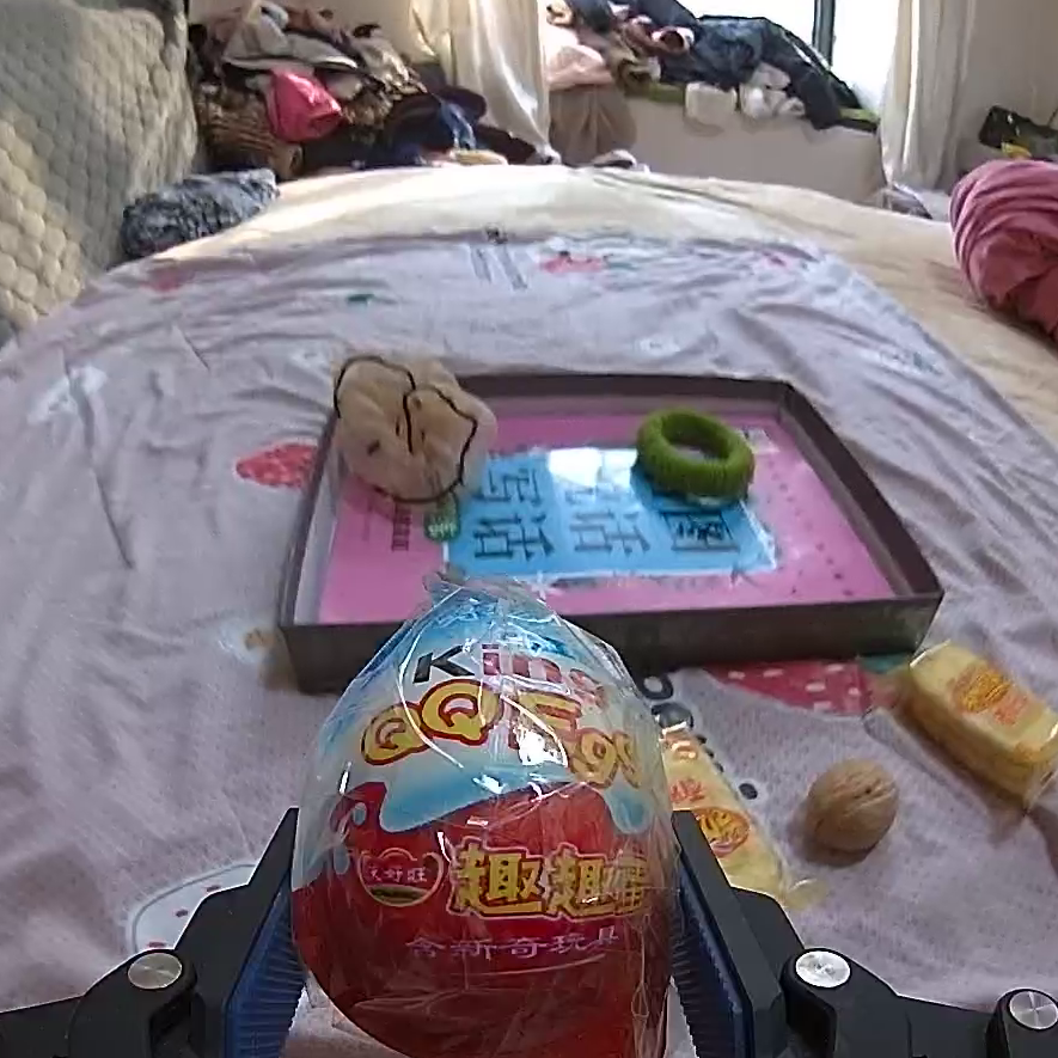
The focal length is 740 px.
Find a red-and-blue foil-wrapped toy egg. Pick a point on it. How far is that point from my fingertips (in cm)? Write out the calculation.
Where the fingertips would meet: at (495, 828), depth ~ 13.1 cm
Red-and-blue foil-wrapped toy egg: at (485, 869), depth ~ 7.9 cm
Forward = object depth - fingertip depth = 7.9 - 13.1 = -5.2 cm
Right of the fingertips ~ -0.1 cm
Down from the fingertips ~ -0.9 cm
Total distance = sqrt(forward**2 + right**2 + down**2) = sqrt((-5.2)**2 + (-0.1)**2 + (-0.9)**2) = 5.3 cm
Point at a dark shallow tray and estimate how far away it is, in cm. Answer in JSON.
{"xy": [728, 631], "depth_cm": 30.5}
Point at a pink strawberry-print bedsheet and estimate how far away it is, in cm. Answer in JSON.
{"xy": [29, 558], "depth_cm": 36.5}
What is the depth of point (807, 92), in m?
2.081
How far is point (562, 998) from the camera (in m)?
0.079
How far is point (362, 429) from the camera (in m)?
0.389
